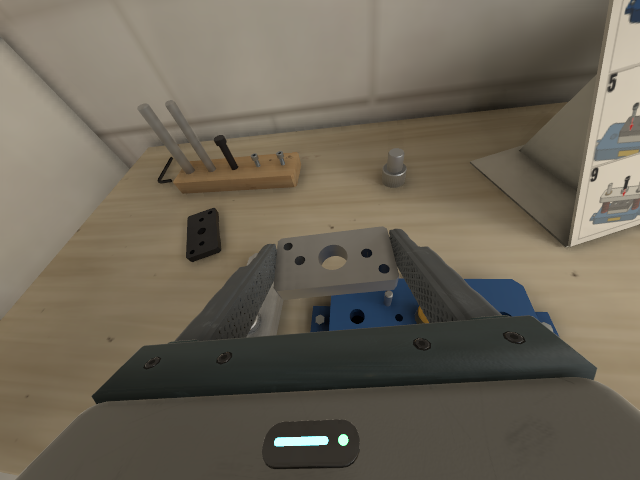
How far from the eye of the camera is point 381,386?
58mm

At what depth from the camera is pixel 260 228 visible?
0.398m

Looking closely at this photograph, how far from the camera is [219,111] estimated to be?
0.553 metres

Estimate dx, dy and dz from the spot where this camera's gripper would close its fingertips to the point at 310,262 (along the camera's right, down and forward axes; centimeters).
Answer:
(-1.9, 1.1, -1.2)

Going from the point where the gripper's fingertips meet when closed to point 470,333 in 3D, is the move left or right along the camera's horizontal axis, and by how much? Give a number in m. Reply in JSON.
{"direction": "right", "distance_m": 0.032}

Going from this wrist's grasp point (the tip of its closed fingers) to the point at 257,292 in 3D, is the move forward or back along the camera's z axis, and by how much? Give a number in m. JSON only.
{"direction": "back", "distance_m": 0.053}

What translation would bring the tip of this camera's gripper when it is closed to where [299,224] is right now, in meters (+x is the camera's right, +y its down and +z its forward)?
(-0.045, -0.034, 0.182)

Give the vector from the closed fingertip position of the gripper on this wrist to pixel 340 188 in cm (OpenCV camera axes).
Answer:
(2.6, -10.1, 21.7)

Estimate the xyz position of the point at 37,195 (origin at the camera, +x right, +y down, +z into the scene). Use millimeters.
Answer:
(-617, -97, 514)

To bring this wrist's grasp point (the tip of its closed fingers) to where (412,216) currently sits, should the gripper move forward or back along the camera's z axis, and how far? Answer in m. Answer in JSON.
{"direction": "forward", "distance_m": 0.155}

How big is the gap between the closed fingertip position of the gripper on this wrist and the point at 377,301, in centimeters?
9.8

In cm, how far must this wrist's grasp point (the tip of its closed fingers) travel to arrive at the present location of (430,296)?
10.4

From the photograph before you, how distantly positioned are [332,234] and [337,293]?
2.04 inches

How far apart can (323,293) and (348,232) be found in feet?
0.189

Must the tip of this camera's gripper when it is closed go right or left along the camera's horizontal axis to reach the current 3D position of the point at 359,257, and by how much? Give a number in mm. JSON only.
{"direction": "right", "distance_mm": 21}

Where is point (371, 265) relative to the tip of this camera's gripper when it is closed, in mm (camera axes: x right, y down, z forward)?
(30, 12, -22)

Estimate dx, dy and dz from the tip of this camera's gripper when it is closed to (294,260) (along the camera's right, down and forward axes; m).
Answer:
(-0.033, 0.009, -0.008)

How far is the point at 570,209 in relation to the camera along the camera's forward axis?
323 millimetres

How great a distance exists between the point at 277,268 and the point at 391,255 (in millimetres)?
94

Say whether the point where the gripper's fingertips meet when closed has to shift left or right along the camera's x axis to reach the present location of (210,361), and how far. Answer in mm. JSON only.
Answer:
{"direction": "left", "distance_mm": 44}
